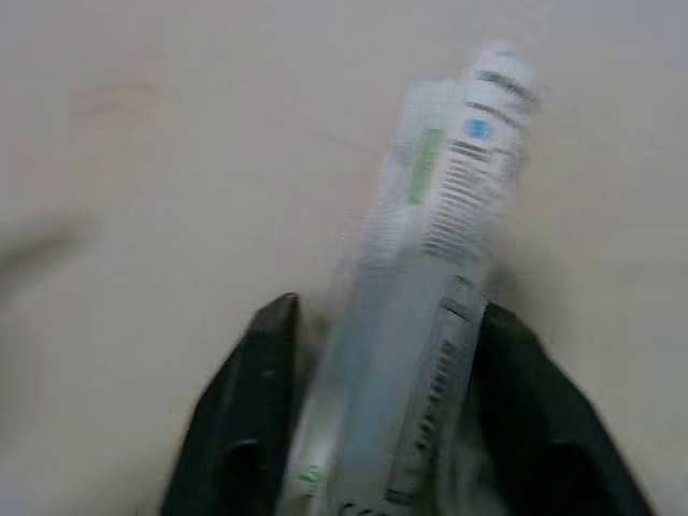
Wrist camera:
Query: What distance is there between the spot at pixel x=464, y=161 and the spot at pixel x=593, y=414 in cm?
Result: About 5.4 centimeters.
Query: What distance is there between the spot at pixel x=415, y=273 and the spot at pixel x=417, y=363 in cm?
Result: About 1.8 centimeters.
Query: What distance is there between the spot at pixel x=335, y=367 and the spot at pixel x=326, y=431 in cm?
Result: About 1.3 centimeters.
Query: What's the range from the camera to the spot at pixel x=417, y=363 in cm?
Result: 8.4 centimeters or so.
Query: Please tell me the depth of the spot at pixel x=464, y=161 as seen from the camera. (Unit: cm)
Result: Estimated at 9.6 centimeters.
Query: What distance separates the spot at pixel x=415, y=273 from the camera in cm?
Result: The camera is 8.9 centimeters from the spot at pixel x=415, y=273.
